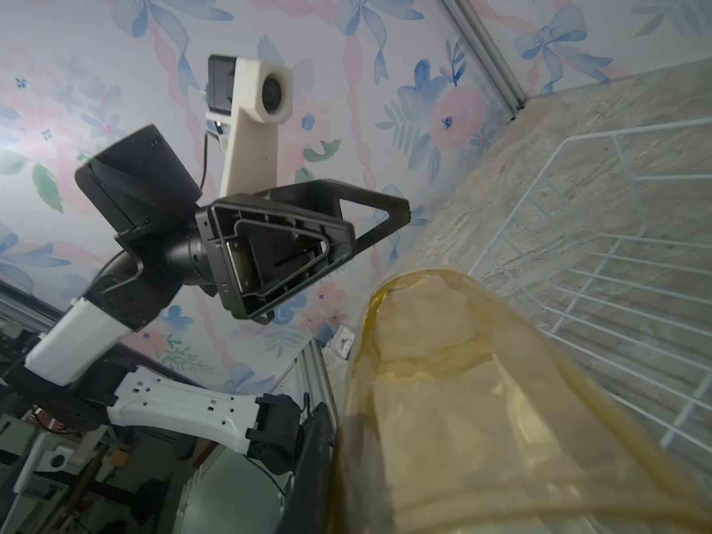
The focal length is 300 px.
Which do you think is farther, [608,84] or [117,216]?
[608,84]

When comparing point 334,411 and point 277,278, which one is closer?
point 277,278

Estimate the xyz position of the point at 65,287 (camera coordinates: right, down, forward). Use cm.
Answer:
(-60.6, 3.9, 58.3)

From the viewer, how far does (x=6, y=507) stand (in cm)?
43.0

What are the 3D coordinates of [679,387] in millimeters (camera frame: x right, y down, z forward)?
(263, 92, 263)

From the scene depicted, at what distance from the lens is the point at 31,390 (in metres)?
0.326

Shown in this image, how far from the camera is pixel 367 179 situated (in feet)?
2.275

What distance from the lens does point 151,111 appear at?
0.525 m

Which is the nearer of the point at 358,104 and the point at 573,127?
the point at 573,127

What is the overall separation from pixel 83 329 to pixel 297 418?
0.972ft

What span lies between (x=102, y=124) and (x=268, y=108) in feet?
1.754

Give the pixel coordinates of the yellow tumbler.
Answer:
(486,416)

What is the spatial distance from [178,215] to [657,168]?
1.720ft

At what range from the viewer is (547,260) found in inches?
16.37

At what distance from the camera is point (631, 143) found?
0.426 m

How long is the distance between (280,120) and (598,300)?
14.31 inches

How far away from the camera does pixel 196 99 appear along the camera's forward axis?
54.2cm

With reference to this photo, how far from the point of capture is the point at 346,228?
135 mm
